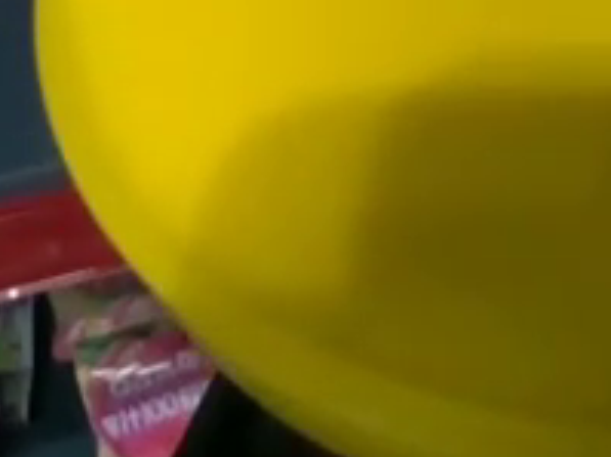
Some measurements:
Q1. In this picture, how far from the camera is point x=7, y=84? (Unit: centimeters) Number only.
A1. 43.2

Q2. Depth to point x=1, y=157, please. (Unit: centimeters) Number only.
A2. 41.1

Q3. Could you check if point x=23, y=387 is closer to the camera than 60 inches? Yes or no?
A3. Yes

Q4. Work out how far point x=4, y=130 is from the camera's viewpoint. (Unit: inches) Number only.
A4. 16.4

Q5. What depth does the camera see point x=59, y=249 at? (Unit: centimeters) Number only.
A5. 40.5

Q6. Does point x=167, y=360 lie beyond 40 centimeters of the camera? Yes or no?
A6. Yes

